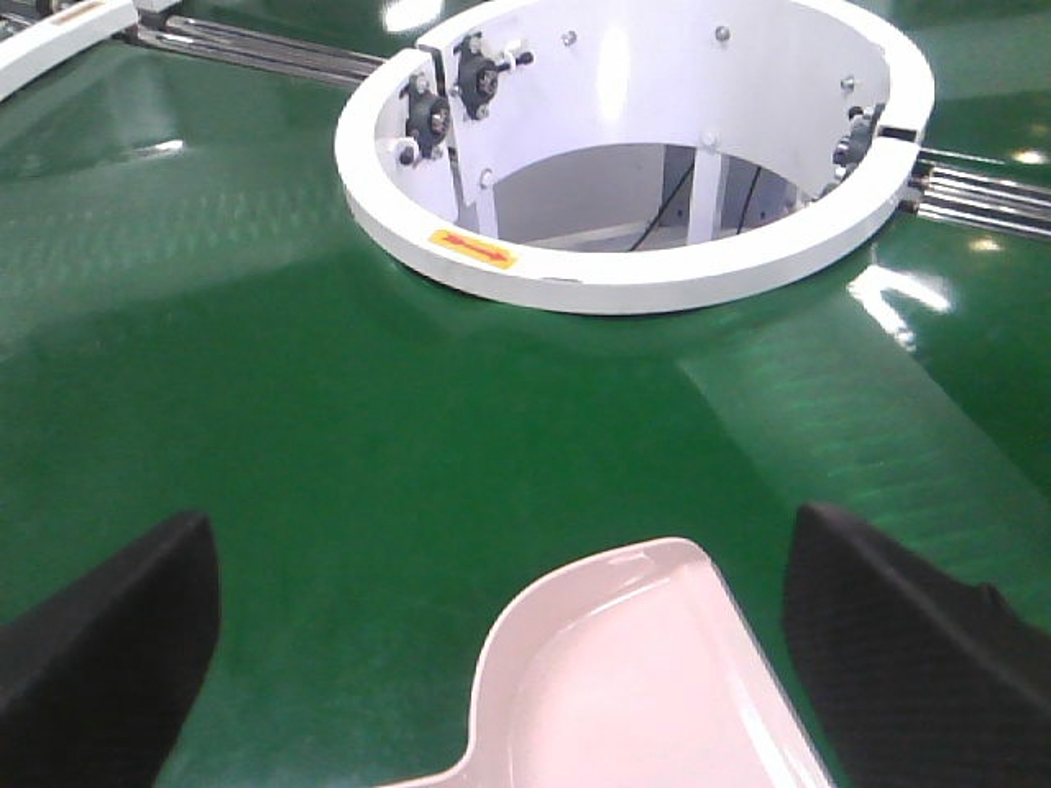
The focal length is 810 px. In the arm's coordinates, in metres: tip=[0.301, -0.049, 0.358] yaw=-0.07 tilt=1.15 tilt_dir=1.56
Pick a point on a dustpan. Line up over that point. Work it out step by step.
Dustpan: at (621, 677)
Going straight down, the gripper lands: below the image
Error right in the image ≈ 0.033 m
Error up in the image ≈ 0.120 m
Image right, in the arm's axes = (cos(yaw), sin(yaw)) = (cos(-0.07), sin(-0.07)) = (0.998, -0.070)
Image up, in the arm's axes = (-sin(yaw), cos(yaw)) = (0.070, 0.998)
Move = error right × image right + error up × image up = 0.033 × (0.998, -0.070) + 0.120 × (0.070, 0.998) = (0.041, 0.117) m
New position = tip + move = (0.301, -0.049) + (0.041, 0.117) = (0.342, 0.068) m
Distance to move = √(0.041² + 0.117²) = 0.124 m
Lined up before the move (within 0.02 m)? 0.124 ≥ 0.02, so no
